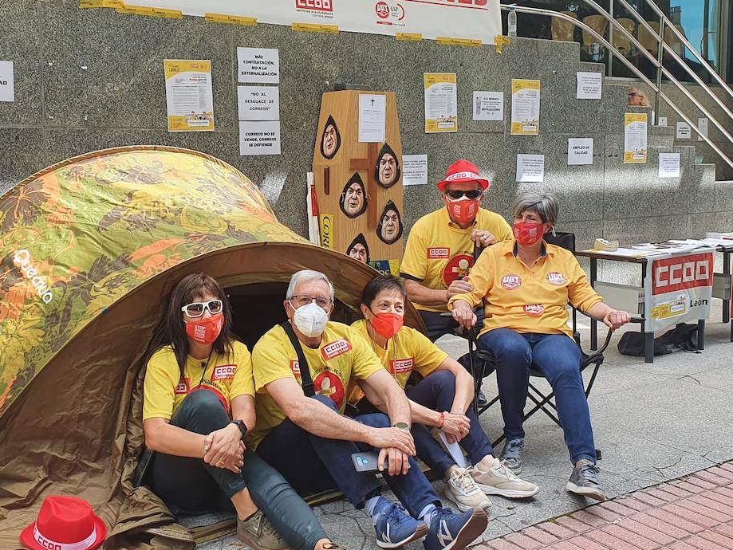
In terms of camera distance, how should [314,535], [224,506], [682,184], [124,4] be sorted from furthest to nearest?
1. [682,184]
2. [124,4]
3. [224,506]
4. [314,535]

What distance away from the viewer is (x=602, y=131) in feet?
27.8

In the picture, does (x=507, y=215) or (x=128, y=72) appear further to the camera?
(x=507, y=215)

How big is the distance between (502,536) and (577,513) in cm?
42

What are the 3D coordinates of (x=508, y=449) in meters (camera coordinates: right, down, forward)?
(0.68, 0.84, 4.14)

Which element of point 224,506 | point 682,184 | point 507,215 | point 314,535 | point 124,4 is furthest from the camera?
point 682,184

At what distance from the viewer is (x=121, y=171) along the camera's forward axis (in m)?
4.06

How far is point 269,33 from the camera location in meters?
6.09

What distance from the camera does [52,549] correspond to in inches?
119

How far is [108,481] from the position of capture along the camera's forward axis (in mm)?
3338

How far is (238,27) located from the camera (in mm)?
5941

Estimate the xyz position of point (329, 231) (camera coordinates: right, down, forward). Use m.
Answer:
(-0.28, -0.33, 6.28)

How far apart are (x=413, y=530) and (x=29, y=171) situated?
3.53m

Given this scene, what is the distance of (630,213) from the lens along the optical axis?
8.87 m

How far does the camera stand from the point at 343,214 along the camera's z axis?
622cm

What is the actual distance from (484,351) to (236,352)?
1387mm

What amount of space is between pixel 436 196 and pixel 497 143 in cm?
89

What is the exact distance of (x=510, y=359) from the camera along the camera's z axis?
4.06 m

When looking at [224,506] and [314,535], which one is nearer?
[314,535]

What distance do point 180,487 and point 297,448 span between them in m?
0.49

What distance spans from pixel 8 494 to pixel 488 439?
2206mm

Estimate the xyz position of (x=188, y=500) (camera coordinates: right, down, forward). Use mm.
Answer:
(-731, 925, 3402)

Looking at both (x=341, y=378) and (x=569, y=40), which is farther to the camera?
(x=569, y=40)
